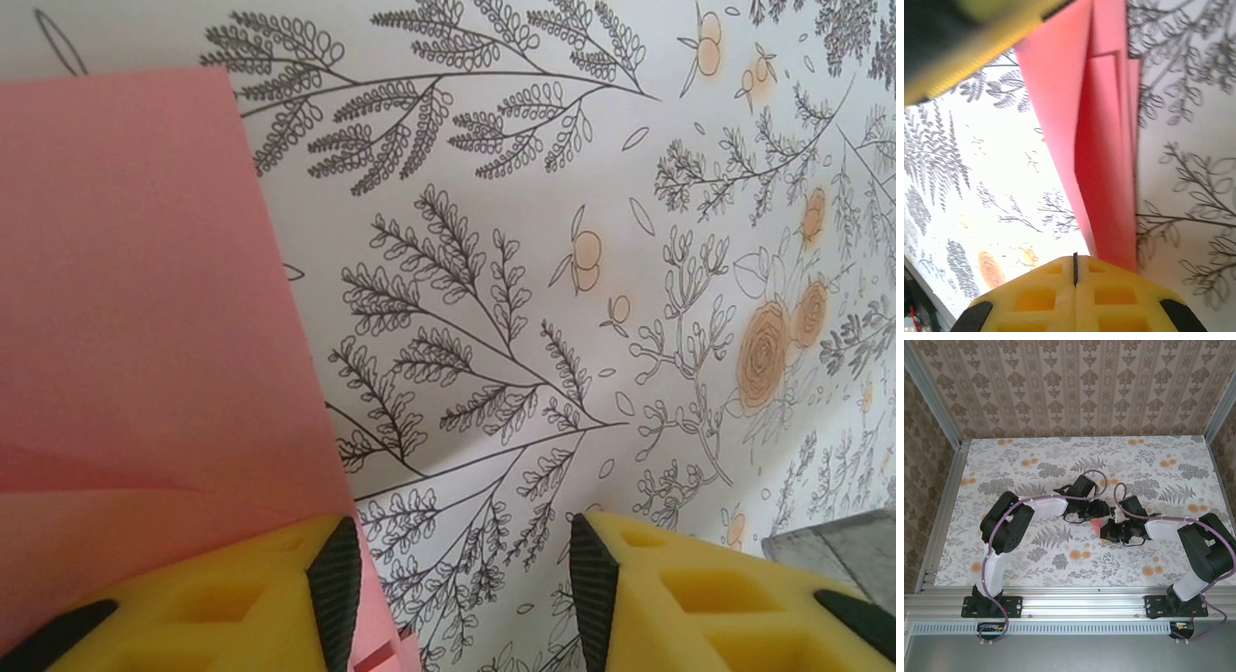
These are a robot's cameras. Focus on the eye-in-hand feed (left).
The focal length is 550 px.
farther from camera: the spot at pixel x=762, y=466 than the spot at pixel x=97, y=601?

Yep.

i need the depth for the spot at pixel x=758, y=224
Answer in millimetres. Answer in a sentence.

It's 172 millimetres away.

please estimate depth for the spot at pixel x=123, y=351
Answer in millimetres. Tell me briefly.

Estimated at 68 millimetres.

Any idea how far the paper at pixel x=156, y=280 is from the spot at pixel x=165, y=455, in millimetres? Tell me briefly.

Somewhere around 24 millimetres.

